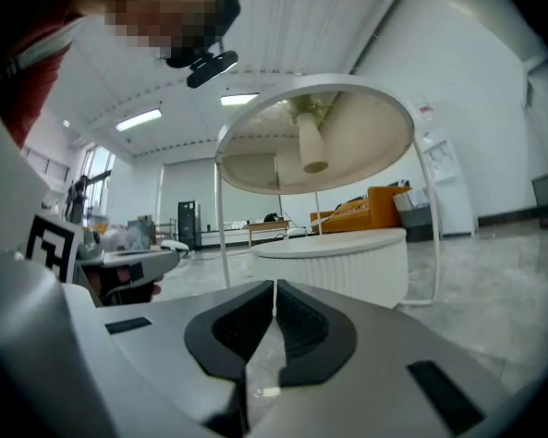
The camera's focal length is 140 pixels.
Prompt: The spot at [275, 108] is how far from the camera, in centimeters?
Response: It's 20.6 cm away.

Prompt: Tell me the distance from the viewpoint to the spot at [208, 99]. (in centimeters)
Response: It's roughly 207.5 cm from the lens.

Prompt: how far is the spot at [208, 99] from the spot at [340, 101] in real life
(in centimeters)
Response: My estimate is 317.0 cm.

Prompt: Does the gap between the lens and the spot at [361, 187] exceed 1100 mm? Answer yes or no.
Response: yes

